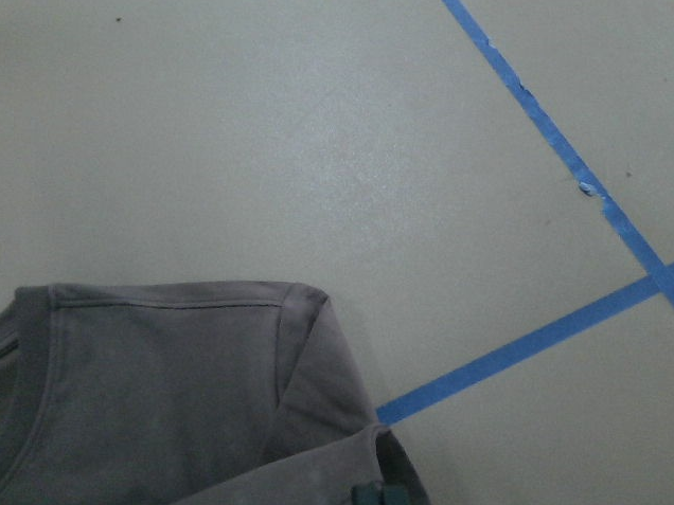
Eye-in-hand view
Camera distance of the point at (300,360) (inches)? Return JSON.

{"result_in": 9.7}

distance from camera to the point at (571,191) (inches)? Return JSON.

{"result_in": 10.7}

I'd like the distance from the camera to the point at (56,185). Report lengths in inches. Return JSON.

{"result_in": 12.0}

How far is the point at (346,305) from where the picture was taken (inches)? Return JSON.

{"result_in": 10.2}

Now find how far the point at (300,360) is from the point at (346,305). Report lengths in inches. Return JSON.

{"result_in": 1.5}

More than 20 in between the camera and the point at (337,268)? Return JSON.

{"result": false}

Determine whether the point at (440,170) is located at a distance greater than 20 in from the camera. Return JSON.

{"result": false}

